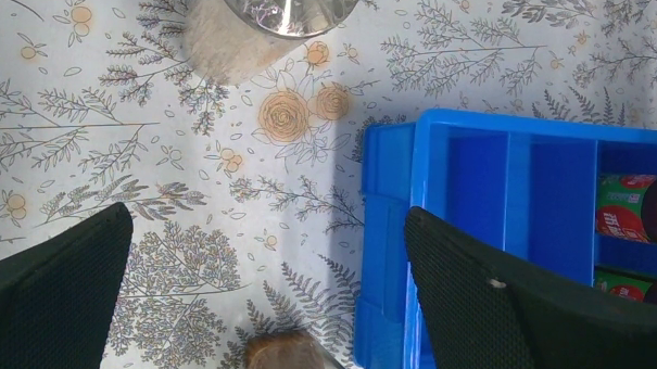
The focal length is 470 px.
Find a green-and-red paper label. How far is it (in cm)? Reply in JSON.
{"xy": [620, 191], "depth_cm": 35.4}
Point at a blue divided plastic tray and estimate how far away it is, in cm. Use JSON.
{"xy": [498, 170], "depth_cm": 33.8}
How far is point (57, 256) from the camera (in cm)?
9.8
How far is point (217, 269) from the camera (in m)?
0.336
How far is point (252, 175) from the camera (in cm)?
34.4
